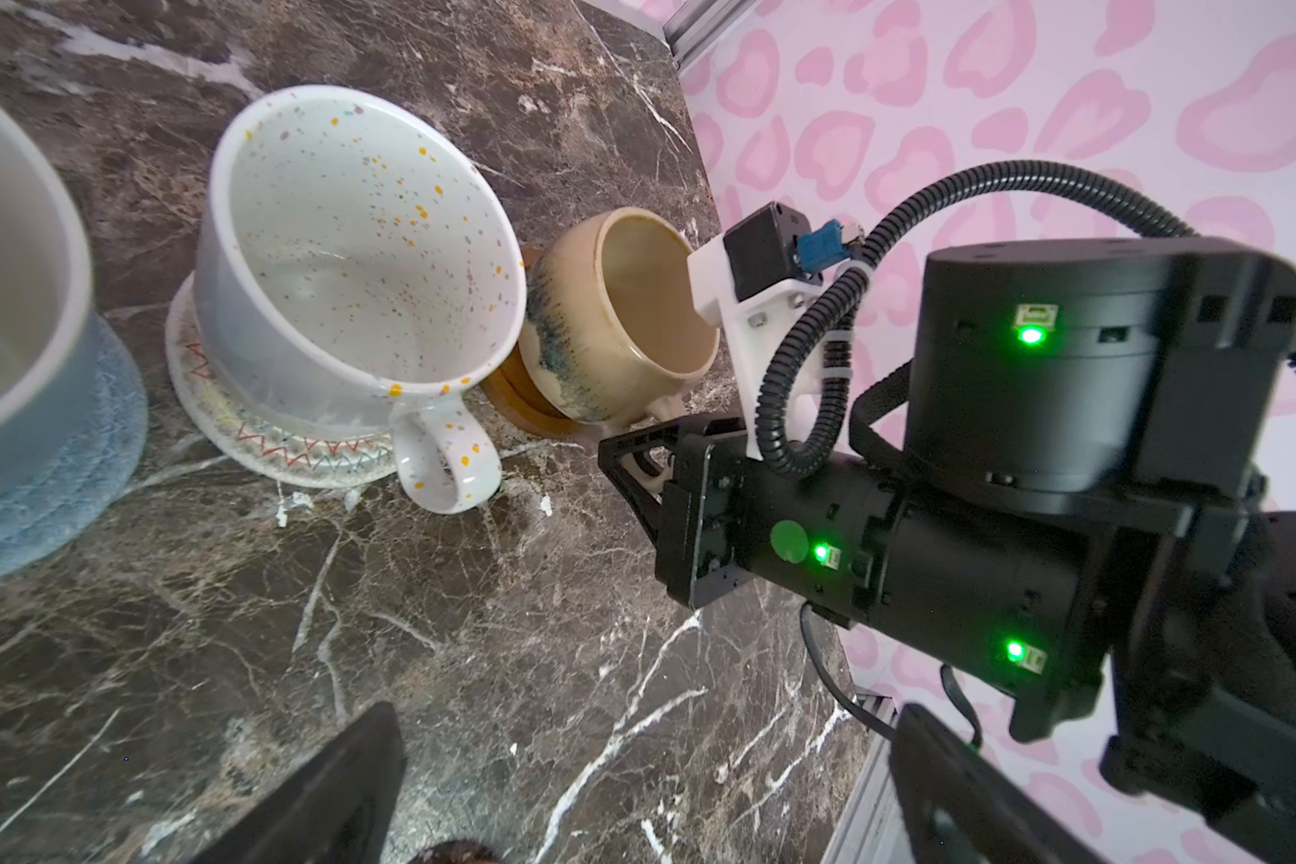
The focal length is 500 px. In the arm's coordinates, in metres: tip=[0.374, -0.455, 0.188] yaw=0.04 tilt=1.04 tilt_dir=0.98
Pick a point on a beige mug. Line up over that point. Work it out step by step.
Beige mug: at (618, 324)
Where the gripper would land: (343, 670)
Error right in the image ≈ 0.058 m
Error up in the image ≈ 0.134 m
Image right, in the arm's axes = (cos(yaw), sin(yaw)) = (cos(0.04), sin(0.04)) = (0.999, 0.040)
Image up, in the arm's axes = (-sin(yaw), cos(yaw)) = (-0.040, 0.999)
Move = error right * image right + error up * image up = 0.058 * (0.999, 0.040) + 0.134 * (-0.040, 0.999) = (0.053, 0.136) m
Goal = tip + move = (0.374, -0.455) + (0.053, 0.136) = (0.427, -0.319) m
Distance to move = sqrt(0.053^2 + 0.136^2) = 0.146 m
Already lined up (within 0.02 m)? 0.146 >= 0.02, so no
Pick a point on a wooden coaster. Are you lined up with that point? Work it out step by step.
Wooden coaster: at (518, 402)
Where the gripper would land: (343, 670)
Error right in the image ≈ 0.064 m
Error up in the image ≈ 0.128 m
Image right, in the arm's axes = (cos(yaw), sin(yaw)) = (cos(0.04), sin(0.04)) = (0.999, 0.040)
Image up, in the arm's axes = (-sin(yaw), cos(yaw)) = (-0.040, 0.999)
Move = error right * image right + error up * image up = 0.064 * (0.999, 0.040) + 0.128 * (-0.040, 0.999) = (0.059, 0.130) m
Goal = tip + move = (0.374, -0.455) + (0.059, 0.130) = (0.433, -0.325) m
Distance to move = sqrt(0.059^2 + 0.130^2) = 0.143 m
Lined up (within 0.02 m)? 0.143 >= 0.02, so no
